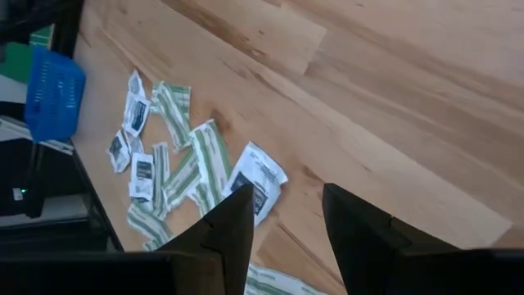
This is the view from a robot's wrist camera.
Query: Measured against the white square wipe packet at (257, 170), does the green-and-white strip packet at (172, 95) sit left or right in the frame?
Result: Left.
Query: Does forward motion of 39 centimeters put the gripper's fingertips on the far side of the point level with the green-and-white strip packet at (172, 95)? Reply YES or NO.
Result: YES.
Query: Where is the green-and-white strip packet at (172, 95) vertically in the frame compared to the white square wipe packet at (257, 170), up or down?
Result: Up.
